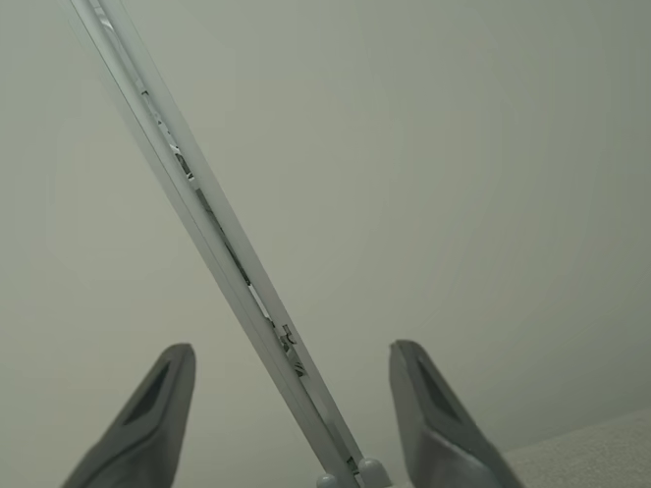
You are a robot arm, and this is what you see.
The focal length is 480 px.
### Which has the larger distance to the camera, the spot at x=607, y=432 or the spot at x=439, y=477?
spot at x=607, y=432

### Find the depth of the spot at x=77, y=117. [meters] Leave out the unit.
0.689

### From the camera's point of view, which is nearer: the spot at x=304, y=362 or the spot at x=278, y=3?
spot at x=278, y=3

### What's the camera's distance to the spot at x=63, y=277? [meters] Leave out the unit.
0.743

